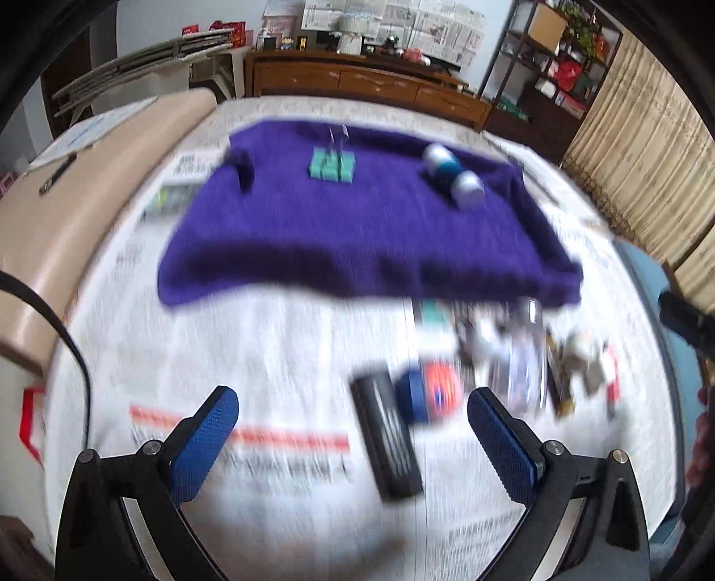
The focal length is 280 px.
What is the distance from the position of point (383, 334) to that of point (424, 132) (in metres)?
0.40

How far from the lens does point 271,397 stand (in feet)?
0.47

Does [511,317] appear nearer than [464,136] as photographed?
Yes

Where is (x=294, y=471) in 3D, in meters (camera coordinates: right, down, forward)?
(-0.031, 0.084, 0.124)

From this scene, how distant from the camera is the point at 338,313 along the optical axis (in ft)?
0.58

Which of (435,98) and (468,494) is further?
(435,98)

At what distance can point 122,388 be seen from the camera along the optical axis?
0.403 ft

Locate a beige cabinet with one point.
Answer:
(67, 214)

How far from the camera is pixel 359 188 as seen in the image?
0.24 meters

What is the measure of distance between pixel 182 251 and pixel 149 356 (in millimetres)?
71

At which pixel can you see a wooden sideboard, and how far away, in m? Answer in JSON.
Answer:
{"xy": [367, 85], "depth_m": 1.447}

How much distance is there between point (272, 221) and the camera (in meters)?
0.20

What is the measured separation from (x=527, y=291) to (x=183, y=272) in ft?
0.84

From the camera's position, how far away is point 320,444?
0.13 meters

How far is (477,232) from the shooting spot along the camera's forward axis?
0.800ft

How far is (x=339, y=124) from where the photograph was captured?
26.4cm

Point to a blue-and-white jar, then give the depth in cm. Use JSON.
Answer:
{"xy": [452, 174], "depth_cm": 24.6}

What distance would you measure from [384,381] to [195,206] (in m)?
0.17

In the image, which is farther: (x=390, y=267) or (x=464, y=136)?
(x=464, y=136)

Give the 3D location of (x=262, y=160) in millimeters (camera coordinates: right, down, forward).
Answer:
(-93, -154, 240)

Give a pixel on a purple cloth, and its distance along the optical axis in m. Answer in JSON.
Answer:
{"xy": [357, 223], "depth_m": 0.219}
